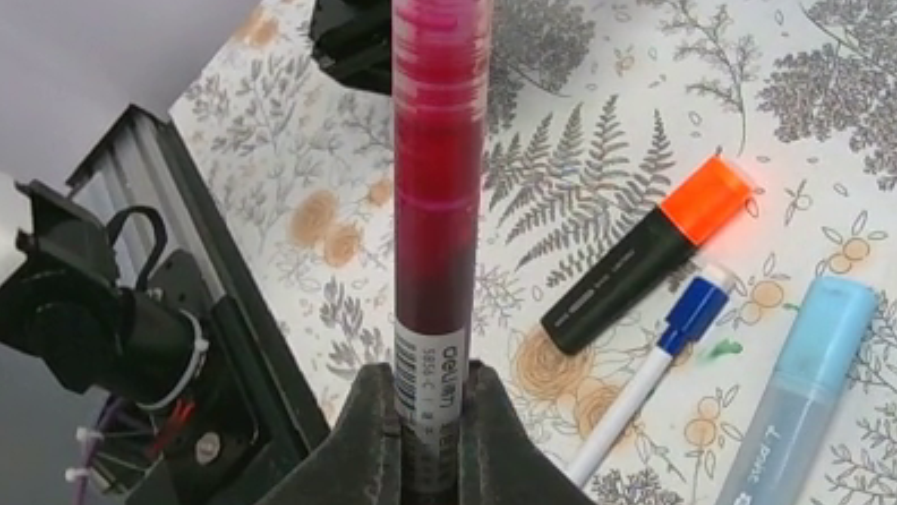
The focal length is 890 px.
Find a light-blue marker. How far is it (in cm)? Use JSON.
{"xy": [773, 460], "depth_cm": 30.7}
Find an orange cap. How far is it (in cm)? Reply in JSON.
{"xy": [712, 195], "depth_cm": 36.9}
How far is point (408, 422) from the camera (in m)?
0.117
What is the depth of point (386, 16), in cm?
42.7
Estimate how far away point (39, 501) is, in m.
0.614
